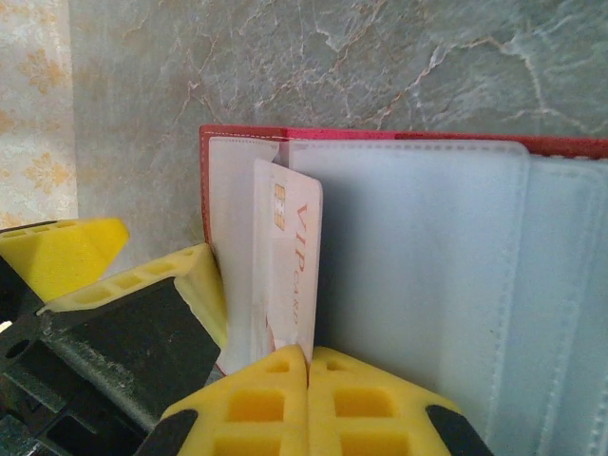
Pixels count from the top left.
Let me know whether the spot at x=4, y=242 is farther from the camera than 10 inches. no
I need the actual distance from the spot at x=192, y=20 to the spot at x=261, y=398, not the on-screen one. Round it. 7 inches
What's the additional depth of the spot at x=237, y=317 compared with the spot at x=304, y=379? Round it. 3 inches
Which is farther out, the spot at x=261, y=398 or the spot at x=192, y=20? the spot at x=192, y=20
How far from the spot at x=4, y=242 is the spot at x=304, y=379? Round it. 7 inches
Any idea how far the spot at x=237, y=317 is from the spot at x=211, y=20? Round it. 5 inches
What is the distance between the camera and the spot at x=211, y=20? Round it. 6 inches
